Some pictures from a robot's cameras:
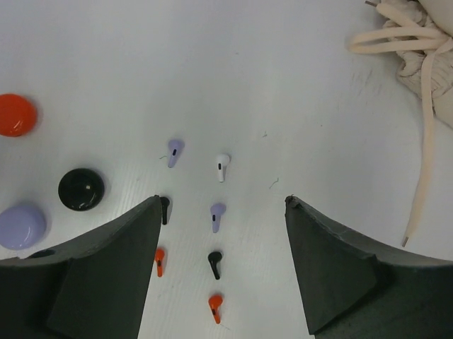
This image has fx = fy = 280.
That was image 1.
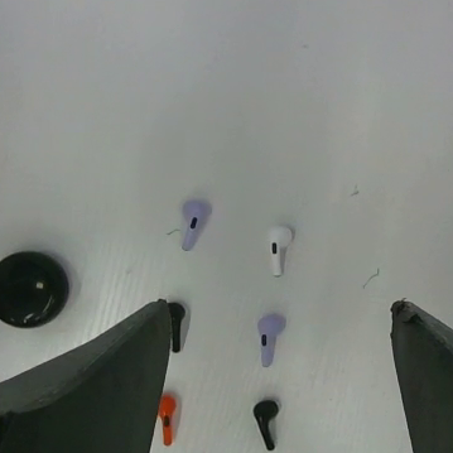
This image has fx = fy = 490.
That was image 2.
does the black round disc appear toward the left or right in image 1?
left
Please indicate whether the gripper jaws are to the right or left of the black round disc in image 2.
right
